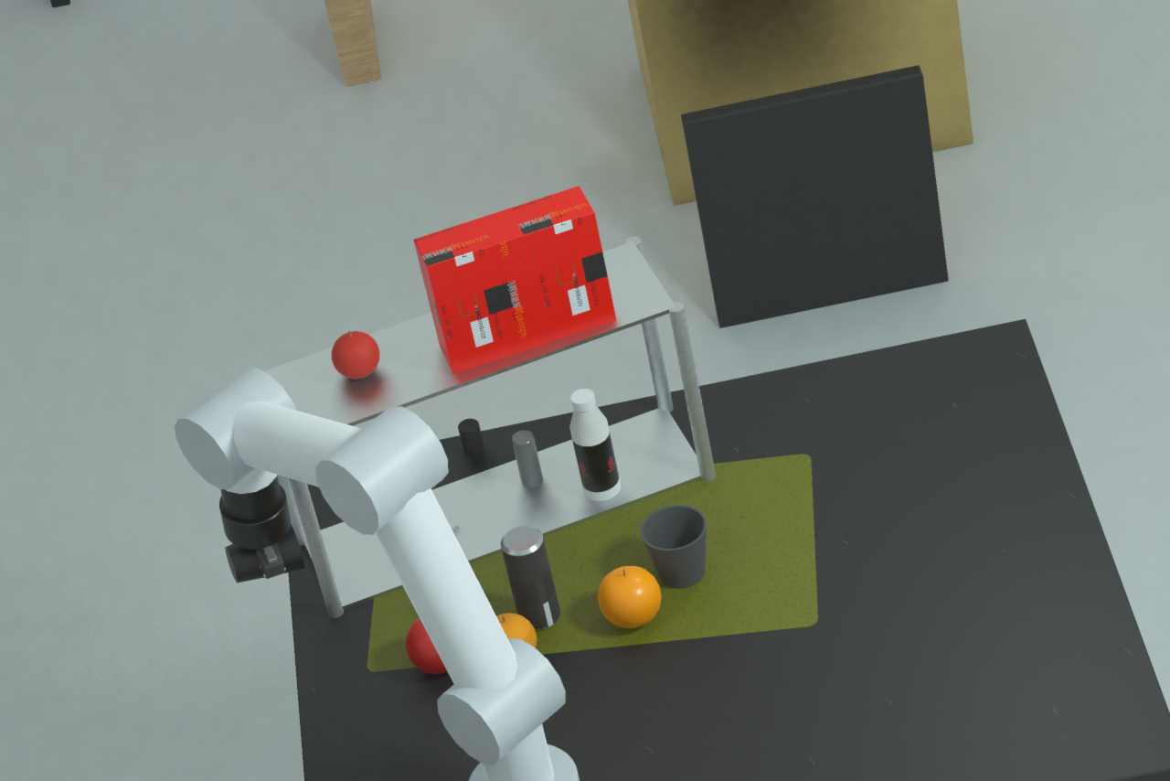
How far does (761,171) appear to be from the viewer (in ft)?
19.550

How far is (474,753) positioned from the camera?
3921mm

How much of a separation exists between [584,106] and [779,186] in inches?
34.99

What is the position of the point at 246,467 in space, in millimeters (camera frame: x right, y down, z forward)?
(-392, 90, 3975)

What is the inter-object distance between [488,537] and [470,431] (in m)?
0.176

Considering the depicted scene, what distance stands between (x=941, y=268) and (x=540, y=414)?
76.5 centimetres

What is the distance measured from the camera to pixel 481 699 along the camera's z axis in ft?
12.680

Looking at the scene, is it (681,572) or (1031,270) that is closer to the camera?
(681,572)

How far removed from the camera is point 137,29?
23.869 feet

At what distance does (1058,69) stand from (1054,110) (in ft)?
0.445

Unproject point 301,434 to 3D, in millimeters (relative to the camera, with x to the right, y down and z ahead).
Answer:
(-320, 50, 3866)

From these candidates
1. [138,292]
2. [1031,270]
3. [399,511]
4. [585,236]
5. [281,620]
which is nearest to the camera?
[399,511]

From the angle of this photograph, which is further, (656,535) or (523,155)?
(523,155)

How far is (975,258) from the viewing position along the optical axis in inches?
244.07

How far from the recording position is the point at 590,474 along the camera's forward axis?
14.376 ft

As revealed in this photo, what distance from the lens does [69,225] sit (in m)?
6.756

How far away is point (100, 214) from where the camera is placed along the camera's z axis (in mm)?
6768
